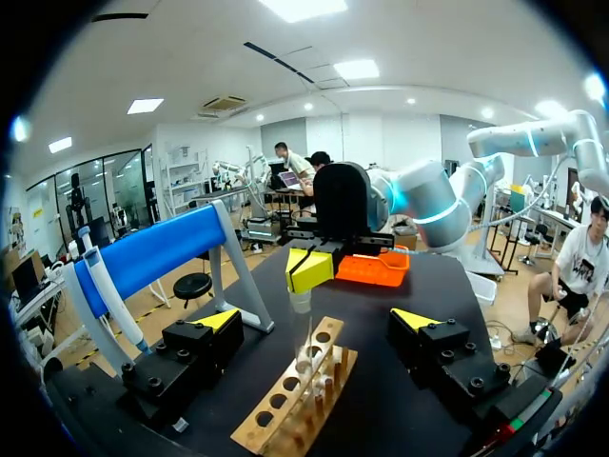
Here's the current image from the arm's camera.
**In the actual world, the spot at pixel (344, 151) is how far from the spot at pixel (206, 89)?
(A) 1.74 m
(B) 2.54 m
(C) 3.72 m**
(C)

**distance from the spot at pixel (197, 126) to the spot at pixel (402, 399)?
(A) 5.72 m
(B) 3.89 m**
(A)

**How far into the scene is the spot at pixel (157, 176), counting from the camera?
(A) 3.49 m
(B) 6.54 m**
(A)

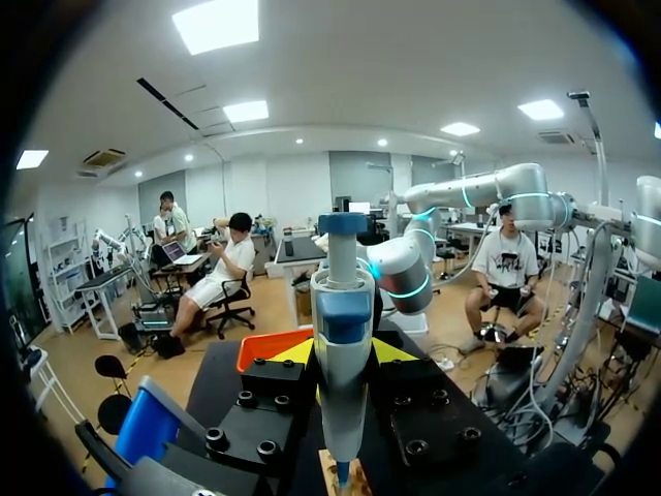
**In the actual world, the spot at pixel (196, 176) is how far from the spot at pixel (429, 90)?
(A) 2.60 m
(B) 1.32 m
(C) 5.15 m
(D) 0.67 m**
(C)

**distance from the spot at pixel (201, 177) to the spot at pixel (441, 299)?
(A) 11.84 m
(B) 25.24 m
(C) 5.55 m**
(C)

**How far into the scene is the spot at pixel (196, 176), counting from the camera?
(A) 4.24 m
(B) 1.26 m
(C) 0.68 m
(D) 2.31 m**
(A)

